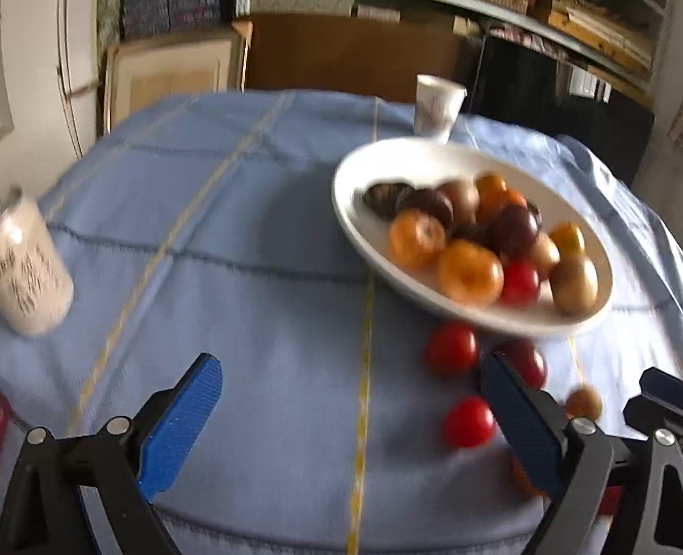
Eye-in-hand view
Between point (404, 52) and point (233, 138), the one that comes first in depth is point (233, 138).
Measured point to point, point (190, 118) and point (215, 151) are 14 cm apart.
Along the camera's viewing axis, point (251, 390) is 16 cm out.
